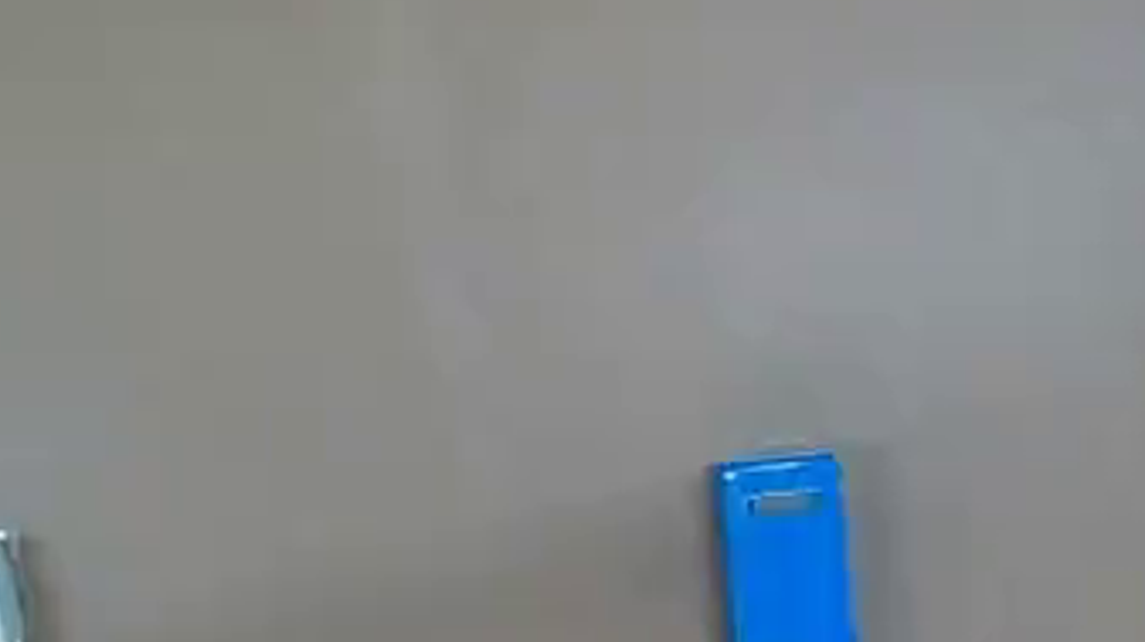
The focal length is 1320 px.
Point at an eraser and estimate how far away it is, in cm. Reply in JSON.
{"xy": [786, 585], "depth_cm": 55.5}
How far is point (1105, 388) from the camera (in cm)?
58.6
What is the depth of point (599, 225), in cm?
57.3
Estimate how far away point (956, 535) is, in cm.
59.2
